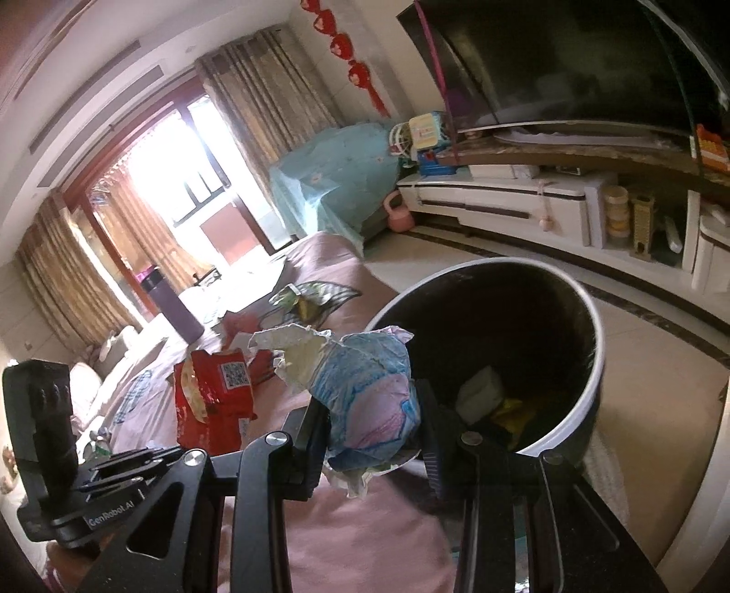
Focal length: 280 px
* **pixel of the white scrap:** [479, 392]
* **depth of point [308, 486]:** 6.4 cm
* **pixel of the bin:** [589, 411]
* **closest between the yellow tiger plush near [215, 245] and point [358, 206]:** not in this picture
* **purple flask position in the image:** [171, 304]
